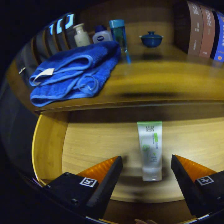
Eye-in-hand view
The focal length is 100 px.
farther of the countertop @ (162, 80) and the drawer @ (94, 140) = the drawer
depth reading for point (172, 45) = 228 mm
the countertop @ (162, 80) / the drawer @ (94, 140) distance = 215 mm
